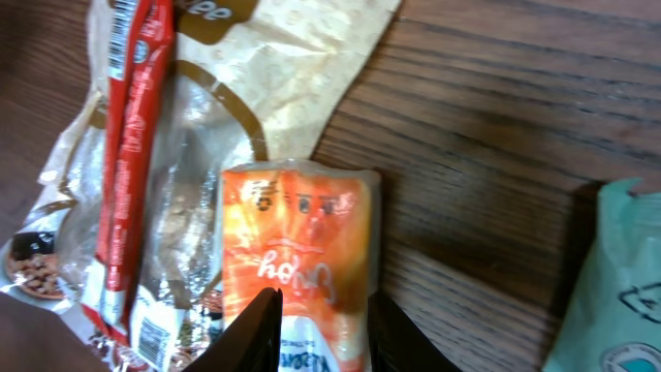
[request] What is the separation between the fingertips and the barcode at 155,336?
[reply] 9 cm
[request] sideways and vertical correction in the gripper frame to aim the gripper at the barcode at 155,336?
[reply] Left: 7 cm; down: 5 cm
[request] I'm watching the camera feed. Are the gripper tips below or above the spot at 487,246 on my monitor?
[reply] Below
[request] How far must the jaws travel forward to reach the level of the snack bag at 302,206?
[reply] 2 cm
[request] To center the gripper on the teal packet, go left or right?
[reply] Right
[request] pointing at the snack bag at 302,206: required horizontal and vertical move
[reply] Left: 1 cm; up: 2 cm
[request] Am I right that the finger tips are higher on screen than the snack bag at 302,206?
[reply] No
